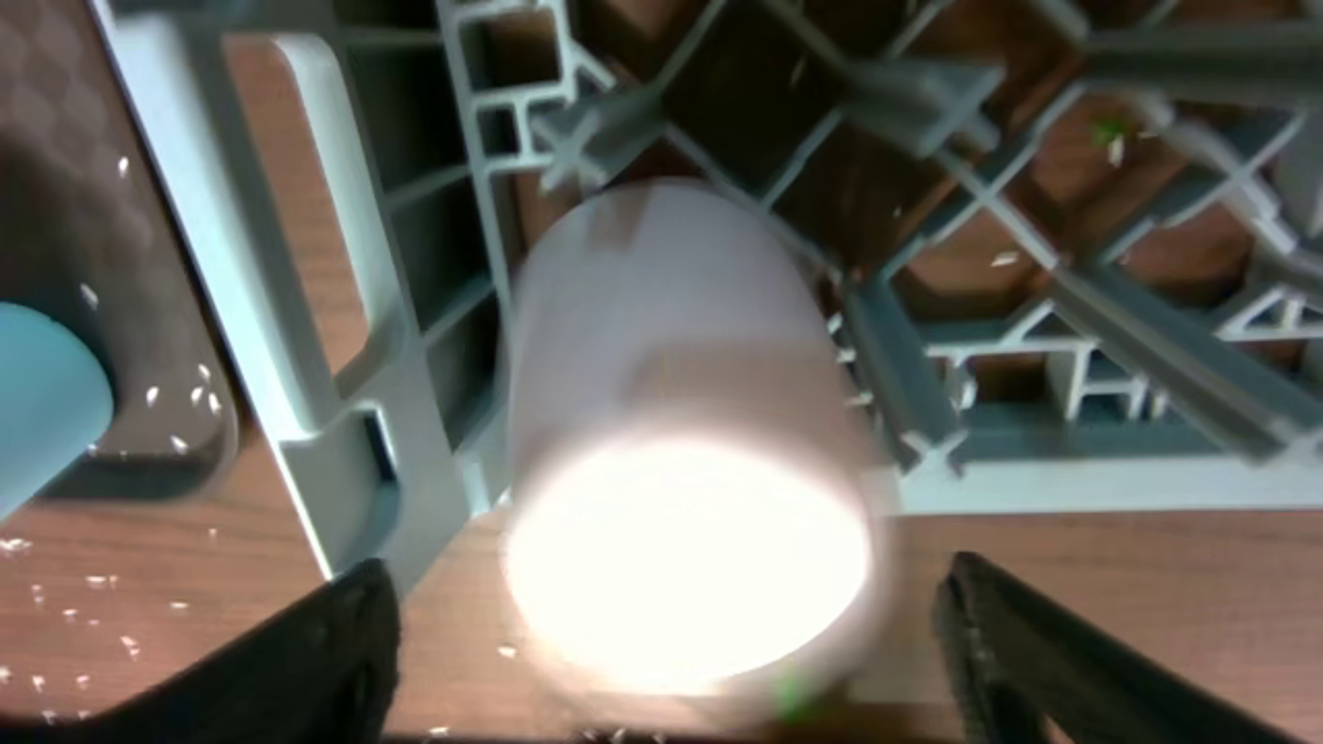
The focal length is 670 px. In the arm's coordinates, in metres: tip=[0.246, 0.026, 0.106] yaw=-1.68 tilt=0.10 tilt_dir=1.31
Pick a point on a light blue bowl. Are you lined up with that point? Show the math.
Light blue bowl: pixel (56, 401)
Where the gripper would land: (661, 555)
Gap right in the picture ≈ -0.202 m
Gap up in the picture ≈ -0.026 m (measured parallel to the ground, though from here the point appears above the landing spot)
Picture right, in the arm's axes = (cos(yaw), sin(yaw)) = (cos(-1.68), sin(-1.68)) = (-0.109, -0.994)
Picture up, in the arm's axes = (-sin(yaw), cos(yaw)) = (0.994, -0.109)
Move = gap right * picture right + gap up * picture up = -0.202 * (-0.109, -0.994) + (-0.026) * (0.994, -0.109) = (-0.004, 0.204) m
Goal = tip + move = (0.246, 0.026) + (-0.004, 0.204) = (0.242, 0.230) m
Length of the move = sqrt((-0.004)^2 + 0.204^2) = 0.204 m
Lined up (within 0.02 m)? 0.204 >= 0.02, so no
